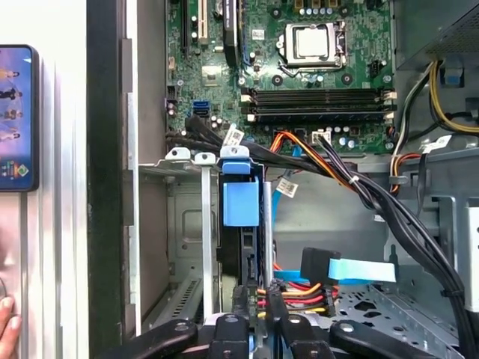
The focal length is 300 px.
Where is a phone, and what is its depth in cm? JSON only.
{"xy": [14, 120], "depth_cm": 32.9}
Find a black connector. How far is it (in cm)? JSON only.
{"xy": [321, 264], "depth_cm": 12.4}
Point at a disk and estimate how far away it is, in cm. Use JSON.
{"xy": [239, 197], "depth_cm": 17.7}
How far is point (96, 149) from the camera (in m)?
0.161
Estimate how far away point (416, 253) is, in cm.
20.8
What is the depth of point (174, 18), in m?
0.321
